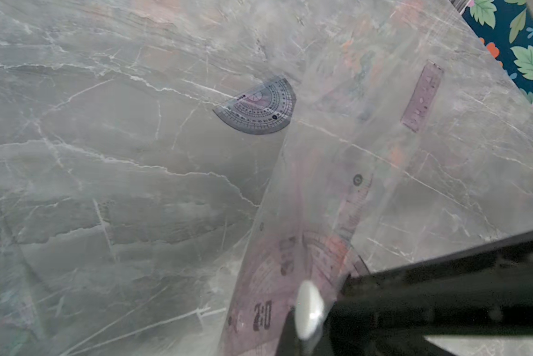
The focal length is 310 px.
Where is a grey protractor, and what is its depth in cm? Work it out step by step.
Location: (259, 107)
Endpoints: (248, 90), (270, 133)
Apparent size = √((270 - 248)² + (133 - 90)²) = 48 px
Actual size ≈ 5.4 cm
Distance from the camera = focal length · actual size / apparent size = 310 · 5.4 / 48 = 34.9 cm
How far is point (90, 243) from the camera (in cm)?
22.8
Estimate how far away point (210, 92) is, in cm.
33.2
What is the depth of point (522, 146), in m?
0.47
